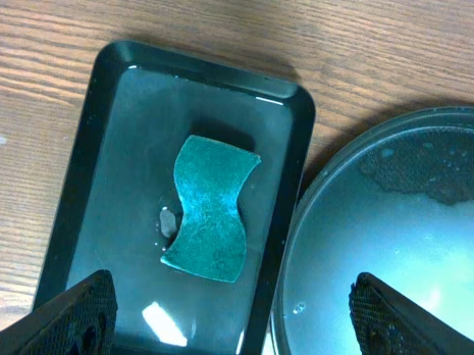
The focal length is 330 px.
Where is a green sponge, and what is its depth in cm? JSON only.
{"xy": [209, 206], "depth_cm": 28.1}
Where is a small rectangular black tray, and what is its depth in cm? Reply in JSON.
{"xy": [90, 152], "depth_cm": 29.1}
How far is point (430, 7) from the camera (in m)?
0.338
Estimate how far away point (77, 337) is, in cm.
7.8
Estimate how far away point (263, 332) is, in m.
0.291
